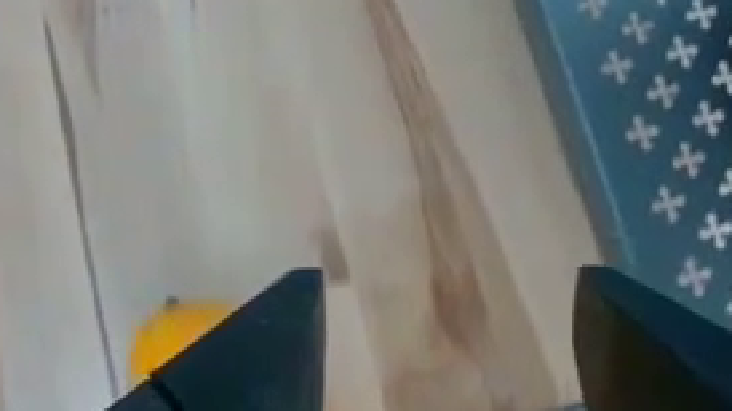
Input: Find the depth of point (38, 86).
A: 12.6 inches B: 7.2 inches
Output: A
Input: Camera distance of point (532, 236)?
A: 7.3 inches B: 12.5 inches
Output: B
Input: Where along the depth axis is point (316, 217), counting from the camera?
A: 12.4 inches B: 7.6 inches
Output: A
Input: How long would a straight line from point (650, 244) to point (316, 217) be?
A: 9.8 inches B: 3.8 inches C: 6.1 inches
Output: C
